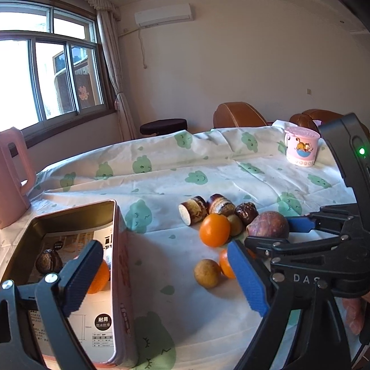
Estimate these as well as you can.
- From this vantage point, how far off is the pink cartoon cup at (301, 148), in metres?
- 0.352 m from the camera.
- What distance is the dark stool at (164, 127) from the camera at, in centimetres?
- 194.9 cm from the camera.
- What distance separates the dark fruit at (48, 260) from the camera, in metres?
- The depth is 0.145 m.
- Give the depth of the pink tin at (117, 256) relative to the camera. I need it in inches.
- 5.6 in from the camera.
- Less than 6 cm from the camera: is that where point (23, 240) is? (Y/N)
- N
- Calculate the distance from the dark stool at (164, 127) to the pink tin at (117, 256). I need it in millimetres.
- I get 1962 mm.
